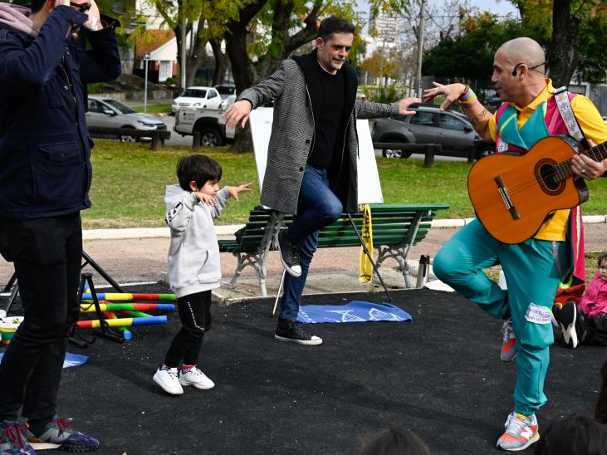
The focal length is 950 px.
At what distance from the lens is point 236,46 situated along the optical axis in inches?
940

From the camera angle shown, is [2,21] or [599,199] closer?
[2,21]

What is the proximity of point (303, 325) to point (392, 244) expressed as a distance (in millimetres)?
1965

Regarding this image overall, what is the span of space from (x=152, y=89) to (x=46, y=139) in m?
58.3

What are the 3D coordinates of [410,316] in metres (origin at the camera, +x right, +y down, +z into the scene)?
(0.85, 0.71, 7.47)

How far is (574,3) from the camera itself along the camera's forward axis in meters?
24.5

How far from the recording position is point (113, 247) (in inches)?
412

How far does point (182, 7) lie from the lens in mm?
23783

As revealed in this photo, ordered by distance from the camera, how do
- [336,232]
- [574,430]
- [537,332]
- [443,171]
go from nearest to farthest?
1. [574,430]
2. [537,332]
3. [336,232]
4. [443,171]

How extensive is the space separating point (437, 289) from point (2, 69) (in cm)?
545

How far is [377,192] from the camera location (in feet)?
28.0

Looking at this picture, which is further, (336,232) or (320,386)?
(336,232)

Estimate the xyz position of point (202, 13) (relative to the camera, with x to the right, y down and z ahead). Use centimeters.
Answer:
(-243, -513, 2270)

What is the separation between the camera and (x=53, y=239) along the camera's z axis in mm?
4163

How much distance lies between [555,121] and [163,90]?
58.5 m

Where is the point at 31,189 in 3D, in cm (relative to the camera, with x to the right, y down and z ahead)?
(-117, -16, 408)

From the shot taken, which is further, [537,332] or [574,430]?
[537,332]

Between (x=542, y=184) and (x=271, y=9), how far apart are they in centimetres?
2162

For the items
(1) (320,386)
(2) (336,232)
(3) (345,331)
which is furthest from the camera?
(2) (336,232)

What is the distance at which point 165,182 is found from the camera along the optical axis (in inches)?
669

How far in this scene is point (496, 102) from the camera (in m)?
47.2

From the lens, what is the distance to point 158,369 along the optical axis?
5521 mm

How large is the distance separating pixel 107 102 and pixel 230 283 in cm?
2408
